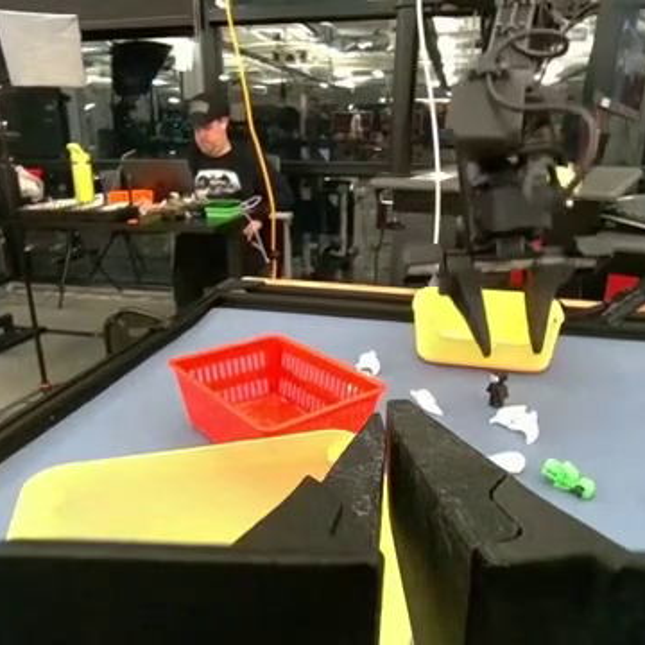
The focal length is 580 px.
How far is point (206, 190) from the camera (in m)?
2.491
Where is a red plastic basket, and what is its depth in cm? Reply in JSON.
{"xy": [271, 387], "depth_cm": 54.4}
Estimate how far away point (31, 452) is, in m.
0.453
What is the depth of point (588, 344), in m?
0.680
